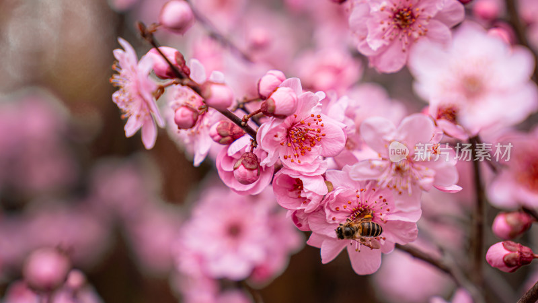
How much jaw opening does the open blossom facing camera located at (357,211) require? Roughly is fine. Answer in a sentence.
The breadth of the open blossom facing camera located at (357,211) is about 2 centimetres.
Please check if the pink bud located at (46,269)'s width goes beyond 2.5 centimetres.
nope
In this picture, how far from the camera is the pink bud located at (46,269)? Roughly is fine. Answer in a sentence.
The camera sees the pink bud located at (46,269) at a depth of 18 centimetres.
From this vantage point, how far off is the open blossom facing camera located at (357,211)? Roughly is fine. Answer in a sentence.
The picture puts the open blossom facing camera located at (357,211) at a depth of 14 centimetres.
